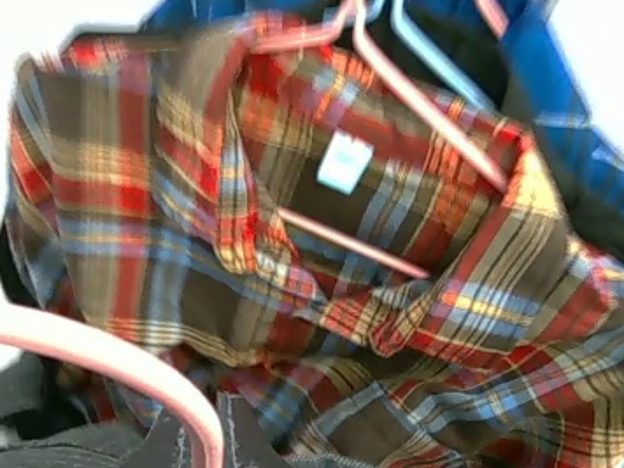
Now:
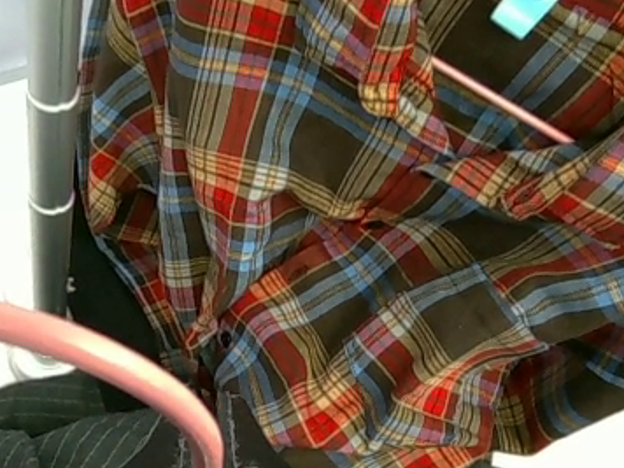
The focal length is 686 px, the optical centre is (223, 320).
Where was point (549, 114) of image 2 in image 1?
[400, 252]
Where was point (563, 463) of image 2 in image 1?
out of view
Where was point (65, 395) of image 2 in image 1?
out of view
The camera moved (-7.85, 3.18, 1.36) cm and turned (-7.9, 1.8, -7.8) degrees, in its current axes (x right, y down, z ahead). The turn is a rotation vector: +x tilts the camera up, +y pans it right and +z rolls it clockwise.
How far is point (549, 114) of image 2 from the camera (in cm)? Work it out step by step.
Same point in image 1: (400, 252)
Lens distortion: small
With the camera's turn undone = (400, 252) rotated by (7.9, -1.8, 7.8) degrees = (395, 180)
Disparity in x = 395 − 549 = -154 px
Pixels from centre = 395 − 223 = 172 px
Depth = (focal length × move right − pixels from centre × move ahead) / disparity = (686 × (-7.85) − 172 × 1.36) / (-154) = (-5385.1 − 233.92) / (-154) = -5619.02 / (-154) = 36.5 cm
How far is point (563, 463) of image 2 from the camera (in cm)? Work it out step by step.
Same point in image 1: out of view, so can't triangulate
Depth ≈ 66.4 cm
